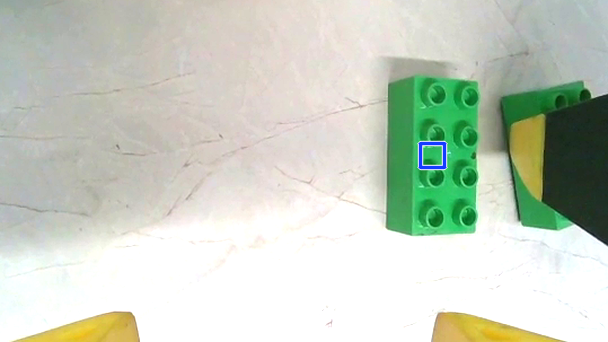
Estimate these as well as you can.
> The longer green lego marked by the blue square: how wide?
3.6 centimetres.
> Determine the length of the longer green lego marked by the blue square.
6.3 centimetres.
